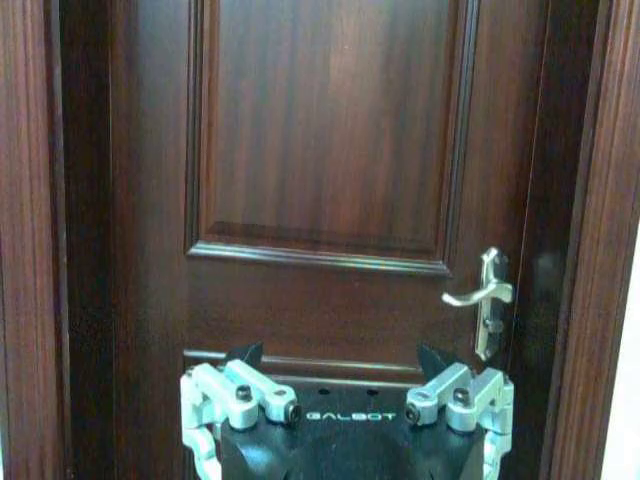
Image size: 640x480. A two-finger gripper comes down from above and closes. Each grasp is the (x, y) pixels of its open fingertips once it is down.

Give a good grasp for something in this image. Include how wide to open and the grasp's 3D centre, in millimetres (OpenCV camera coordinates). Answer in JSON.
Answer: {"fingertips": [[470, 310], [472, 270]], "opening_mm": 50, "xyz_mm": [238, 58, 518]}

